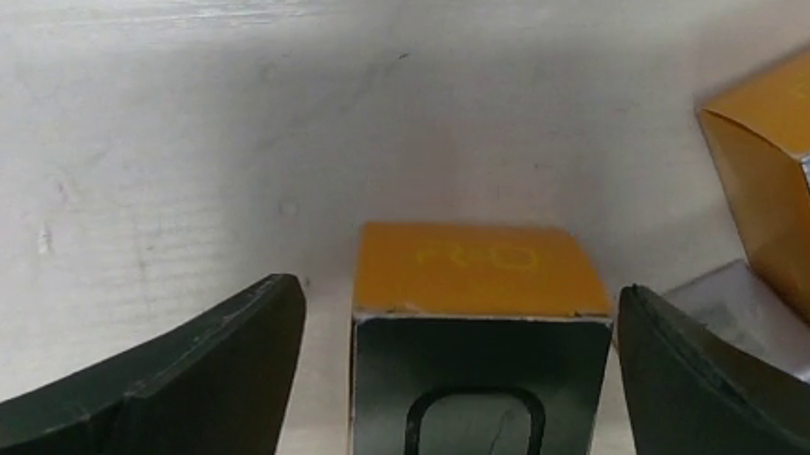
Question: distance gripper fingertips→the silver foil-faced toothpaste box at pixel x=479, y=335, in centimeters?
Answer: ~2.5 cm

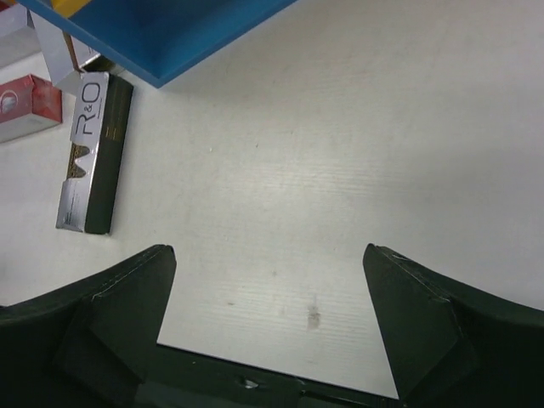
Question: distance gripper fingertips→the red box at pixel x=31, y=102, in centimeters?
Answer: ~41.7 cm

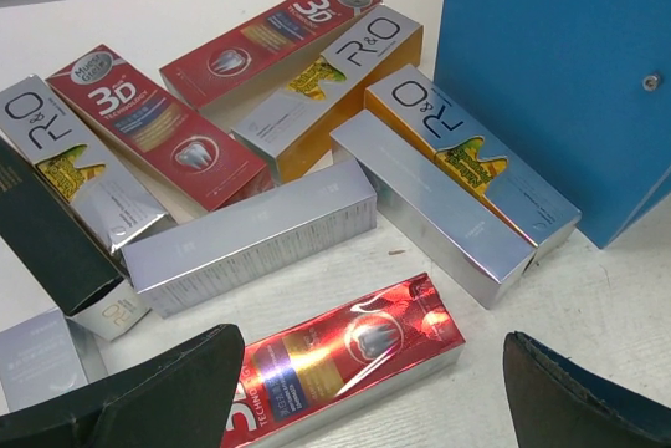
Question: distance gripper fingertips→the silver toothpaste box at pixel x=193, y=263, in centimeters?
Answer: ~20.3 cm

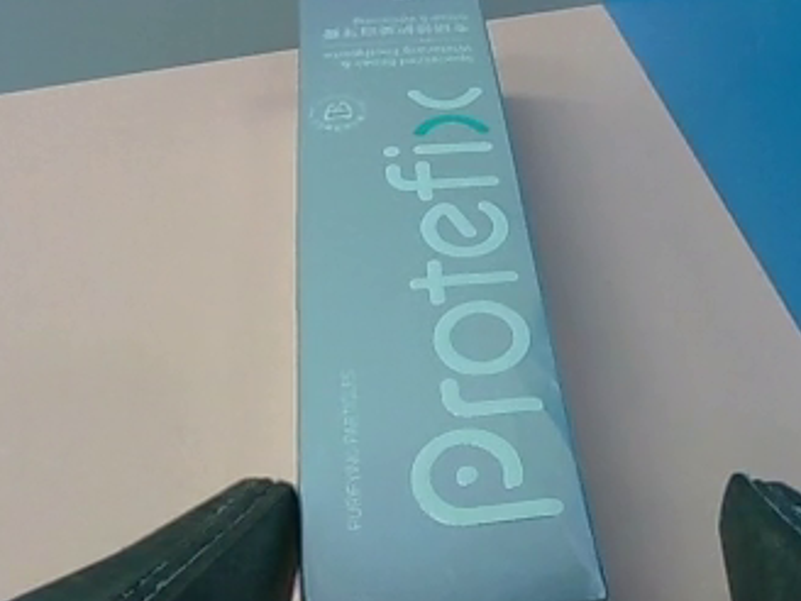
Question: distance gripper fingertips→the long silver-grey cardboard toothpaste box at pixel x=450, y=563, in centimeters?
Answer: ~1.8 cm

